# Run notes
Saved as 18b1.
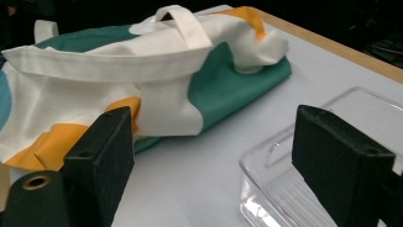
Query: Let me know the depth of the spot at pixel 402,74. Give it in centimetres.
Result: 44.8 cm
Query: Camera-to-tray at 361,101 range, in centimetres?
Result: 37.2 cm
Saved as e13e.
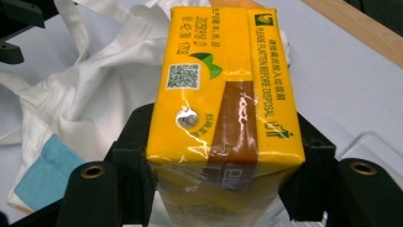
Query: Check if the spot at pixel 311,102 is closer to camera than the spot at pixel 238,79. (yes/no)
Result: no
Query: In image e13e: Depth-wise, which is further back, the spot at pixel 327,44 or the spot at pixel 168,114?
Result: the spot at pixel 327,44
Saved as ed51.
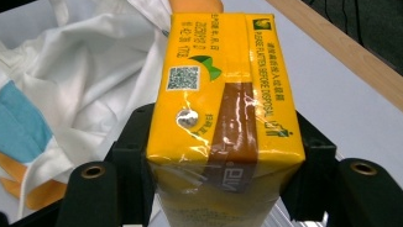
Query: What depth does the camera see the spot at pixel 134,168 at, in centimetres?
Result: 7.0 cm
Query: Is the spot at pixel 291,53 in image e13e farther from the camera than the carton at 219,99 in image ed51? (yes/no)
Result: yes
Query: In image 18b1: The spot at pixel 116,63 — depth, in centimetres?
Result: 23.0 cm
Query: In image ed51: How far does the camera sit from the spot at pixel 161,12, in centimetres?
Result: 29.2 cm
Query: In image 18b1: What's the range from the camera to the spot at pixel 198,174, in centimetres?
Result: 29.1 cm
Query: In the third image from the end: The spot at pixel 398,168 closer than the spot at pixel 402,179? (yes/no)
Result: no
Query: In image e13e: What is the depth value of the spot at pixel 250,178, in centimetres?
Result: 7.3 cm
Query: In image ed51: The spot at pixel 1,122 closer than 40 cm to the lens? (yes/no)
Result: yes
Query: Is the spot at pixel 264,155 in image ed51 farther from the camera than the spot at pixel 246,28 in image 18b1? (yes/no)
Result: no
